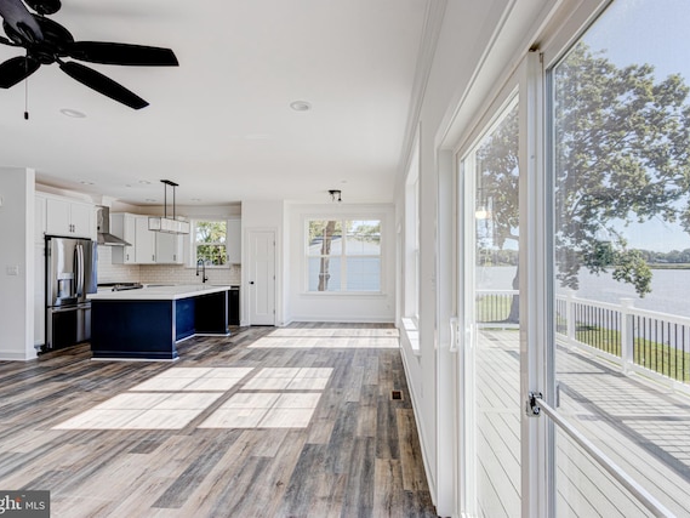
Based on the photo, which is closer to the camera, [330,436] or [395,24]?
[395,24]

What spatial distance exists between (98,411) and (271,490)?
6.90ft

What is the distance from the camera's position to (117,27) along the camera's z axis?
218 centimetres

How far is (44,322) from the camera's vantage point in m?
5.71

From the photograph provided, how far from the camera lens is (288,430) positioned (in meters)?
3.05

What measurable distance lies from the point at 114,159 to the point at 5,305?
8.28ft

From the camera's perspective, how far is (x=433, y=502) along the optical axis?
2.08m

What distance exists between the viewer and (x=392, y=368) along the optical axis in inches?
189

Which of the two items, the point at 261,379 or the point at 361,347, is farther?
the point at 361,347

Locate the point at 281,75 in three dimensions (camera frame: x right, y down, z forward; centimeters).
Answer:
(-44, -127, 271)

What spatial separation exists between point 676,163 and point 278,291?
25.3 ft

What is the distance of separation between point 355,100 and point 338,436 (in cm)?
262

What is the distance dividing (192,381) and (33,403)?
1.36 metres

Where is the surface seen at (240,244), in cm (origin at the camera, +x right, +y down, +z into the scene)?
(-223, -31, 837)

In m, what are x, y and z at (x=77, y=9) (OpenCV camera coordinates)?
(-1.38, -1.29, 2.03)

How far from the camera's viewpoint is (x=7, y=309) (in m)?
5.30

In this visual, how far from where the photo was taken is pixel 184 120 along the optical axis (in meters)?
3.57

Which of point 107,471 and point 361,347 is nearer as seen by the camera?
point 107,471

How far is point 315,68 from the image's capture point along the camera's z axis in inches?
103

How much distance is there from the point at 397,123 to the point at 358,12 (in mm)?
1648

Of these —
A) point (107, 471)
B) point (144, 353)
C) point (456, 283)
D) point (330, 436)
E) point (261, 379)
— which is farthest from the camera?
point (144, 353)

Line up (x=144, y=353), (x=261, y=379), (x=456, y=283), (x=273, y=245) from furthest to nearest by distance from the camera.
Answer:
(x=273, y=245) > (x=144, y=353) > (x=261, y=379) > (x=456, y=283)

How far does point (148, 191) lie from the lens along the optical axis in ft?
23.1
